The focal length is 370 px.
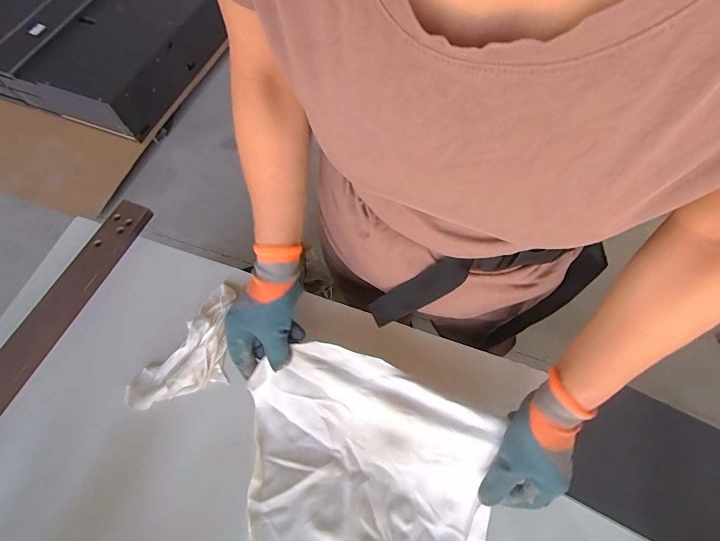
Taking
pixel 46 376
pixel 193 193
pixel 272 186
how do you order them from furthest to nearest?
pixel 193 193, pixel 46 376, pixel 272 186

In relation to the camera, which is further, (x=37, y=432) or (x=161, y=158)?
(x=161, y=158)

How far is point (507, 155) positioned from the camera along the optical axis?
199 mm

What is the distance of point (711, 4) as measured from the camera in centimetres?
12.7

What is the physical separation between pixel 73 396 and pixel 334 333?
14.52 inches

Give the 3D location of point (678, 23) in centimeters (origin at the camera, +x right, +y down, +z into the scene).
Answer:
(11.5, -8.9, 13.4)

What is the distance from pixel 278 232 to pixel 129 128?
1535 mm

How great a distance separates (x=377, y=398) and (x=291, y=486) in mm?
151

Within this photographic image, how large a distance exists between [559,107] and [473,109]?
0.129 ft

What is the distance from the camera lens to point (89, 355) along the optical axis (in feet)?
1.74

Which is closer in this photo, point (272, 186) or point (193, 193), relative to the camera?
point (272, 186)

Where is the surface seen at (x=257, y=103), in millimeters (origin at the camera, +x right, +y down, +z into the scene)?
(-99, -162, 362)

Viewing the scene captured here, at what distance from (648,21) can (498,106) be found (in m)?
0.06

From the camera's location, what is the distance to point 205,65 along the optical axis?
6.126 feet

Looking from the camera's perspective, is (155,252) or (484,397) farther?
(155,252)

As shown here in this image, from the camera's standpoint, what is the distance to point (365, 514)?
43.5cm

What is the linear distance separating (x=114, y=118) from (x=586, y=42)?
182.2 centimetres

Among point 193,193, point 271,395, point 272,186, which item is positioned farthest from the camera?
point 193,193

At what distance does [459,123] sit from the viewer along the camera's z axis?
198 millimetres

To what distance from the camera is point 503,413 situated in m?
0.47

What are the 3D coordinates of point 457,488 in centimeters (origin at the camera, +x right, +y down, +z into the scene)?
(11.2, 25.0, 42.8)

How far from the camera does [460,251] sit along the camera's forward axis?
325 millimetres

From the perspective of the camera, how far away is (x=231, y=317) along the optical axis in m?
0.41
